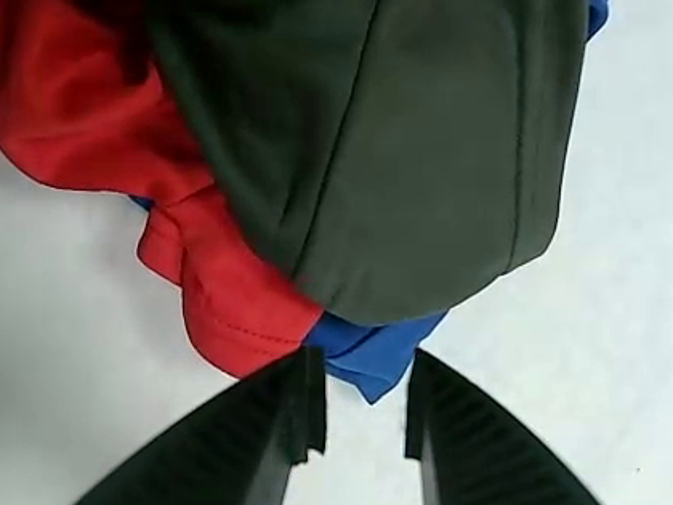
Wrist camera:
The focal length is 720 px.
How far does the spot at (196, 478) sit from the spot at (2, 274)? [m]
Answer:
0.188 metres
At what distance from the camera does the spot at (109, 15) appear? [m]
Answer:
0.193 metres
Camera-to-spot at (476, 343) range? [m]
Answer:
0.260 metres
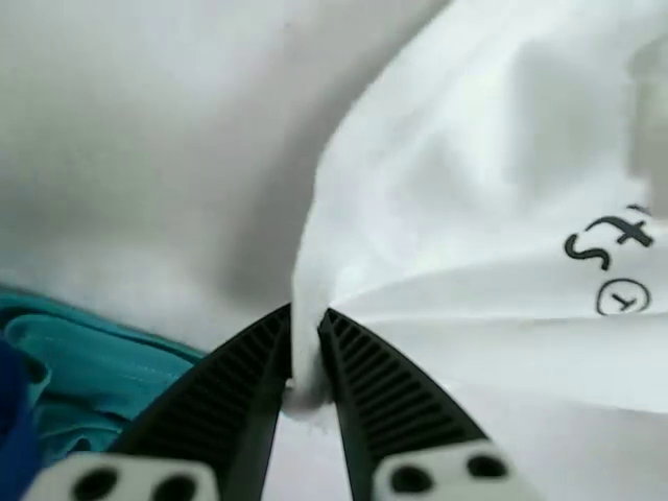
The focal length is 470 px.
How far does the spot at (324, 475) sit from the spot at (20, 98)? [m]
Answer:
0.166 metres
At what distance from the camera does the spot at (544, 356) appear? [m]
Answer:
0.153 metres
Camera-to-spot at (50, 272) range? [m]
Answer:
0.140 metres
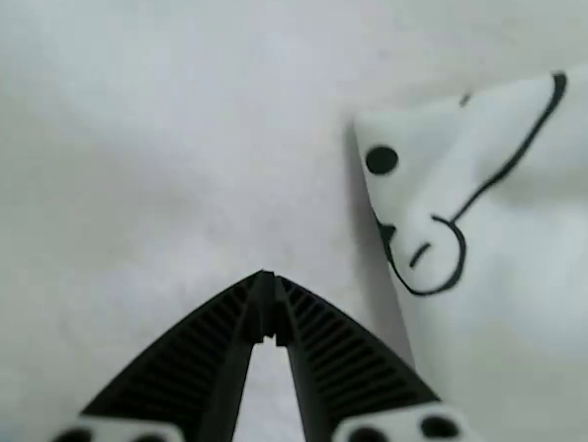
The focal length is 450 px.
How far does the spot at (106, 158) sit from the spot at (503, 7)? [m]
Answer:
0.139 metres
At what distance from the camera does the spot at (25, 301) appear? [m]
Answer:
0.174 metres
Camera-to-spot at (106, 158) range? [m]
Answer:
0.156 metres
